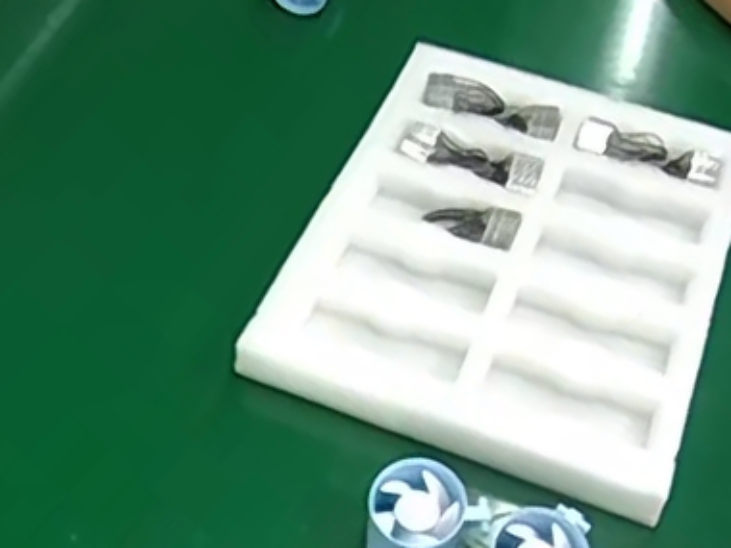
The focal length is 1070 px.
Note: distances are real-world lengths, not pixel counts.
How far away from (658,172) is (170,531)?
0.434 m

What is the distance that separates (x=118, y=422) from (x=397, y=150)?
11.10 inches

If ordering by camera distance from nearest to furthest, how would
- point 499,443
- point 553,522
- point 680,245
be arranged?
point 553,522 → point 499,443 → point 680,245

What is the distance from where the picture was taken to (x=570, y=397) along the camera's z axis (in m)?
0.685

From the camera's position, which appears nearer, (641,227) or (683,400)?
(683,400)

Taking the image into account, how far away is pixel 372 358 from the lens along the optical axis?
0.693 metres

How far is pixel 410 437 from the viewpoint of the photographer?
0.677 metres

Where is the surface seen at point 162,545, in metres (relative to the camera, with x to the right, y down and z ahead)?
(-0.126, 0.169, 0.675)

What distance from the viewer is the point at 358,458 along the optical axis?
2.190 ft

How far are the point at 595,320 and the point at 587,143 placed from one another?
6.89 inches

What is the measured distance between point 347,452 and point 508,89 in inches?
13.18

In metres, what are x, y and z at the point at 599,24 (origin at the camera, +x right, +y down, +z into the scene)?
(0.298, -0.319, 1.350)

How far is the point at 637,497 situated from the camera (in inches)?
24.89

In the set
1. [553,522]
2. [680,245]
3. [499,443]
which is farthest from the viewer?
[680,245]

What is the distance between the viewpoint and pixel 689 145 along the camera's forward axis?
82.1 centimetres

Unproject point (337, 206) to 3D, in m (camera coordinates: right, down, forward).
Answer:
(-0.020, -0.048, 0.768)

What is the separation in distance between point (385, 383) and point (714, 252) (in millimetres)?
260

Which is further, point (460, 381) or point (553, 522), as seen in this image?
point (460, 381)

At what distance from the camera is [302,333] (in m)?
0.701

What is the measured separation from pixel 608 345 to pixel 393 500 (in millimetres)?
198

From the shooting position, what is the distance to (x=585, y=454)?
646mm

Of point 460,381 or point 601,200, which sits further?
point 601,200

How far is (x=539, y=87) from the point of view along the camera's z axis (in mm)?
843
